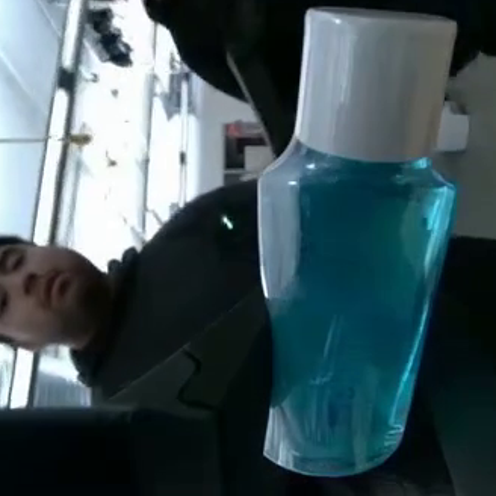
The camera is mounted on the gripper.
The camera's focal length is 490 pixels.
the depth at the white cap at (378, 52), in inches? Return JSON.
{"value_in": 2.6}
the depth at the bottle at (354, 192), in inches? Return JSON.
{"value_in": 2.9}
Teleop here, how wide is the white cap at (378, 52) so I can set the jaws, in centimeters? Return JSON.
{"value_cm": 2.1}
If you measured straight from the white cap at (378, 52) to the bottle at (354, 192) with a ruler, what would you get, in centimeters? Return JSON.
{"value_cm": 2.0}
